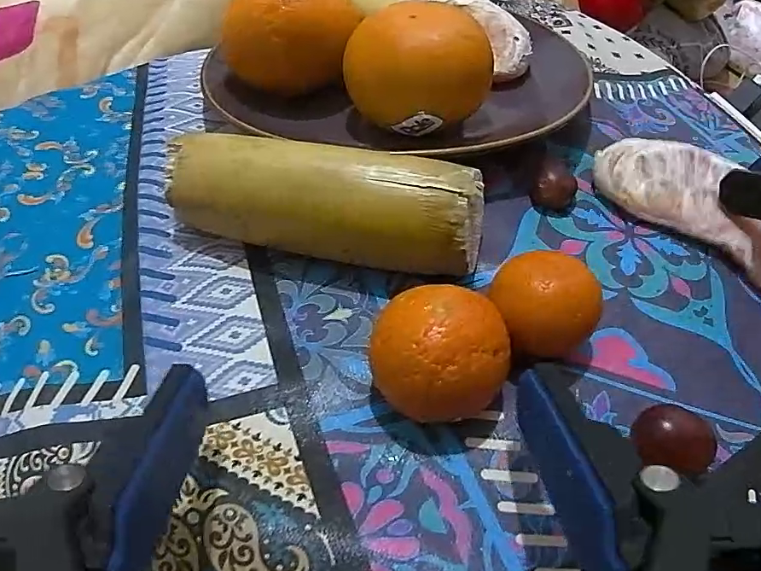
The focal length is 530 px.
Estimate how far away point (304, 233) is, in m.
0.163
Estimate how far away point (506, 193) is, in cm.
20.0
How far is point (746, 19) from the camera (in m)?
0.716
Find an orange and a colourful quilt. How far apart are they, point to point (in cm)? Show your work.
Orange: pixel (440, 342), depth ~ 12.1 cm
Colourful quilt: pixel (19, 11), depth ~ 42.7 cm
Gap across the image ~ 46.3 cm
Depth gap = 42.7 - 12.1 = 30.6 cm
Distance = sqrt(gap across the image**2 + depth gap**2) = sqrt(46.3**2 + 30.6**2) = 55.5 cm
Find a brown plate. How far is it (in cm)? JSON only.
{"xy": [525, 107], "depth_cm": 23.2}
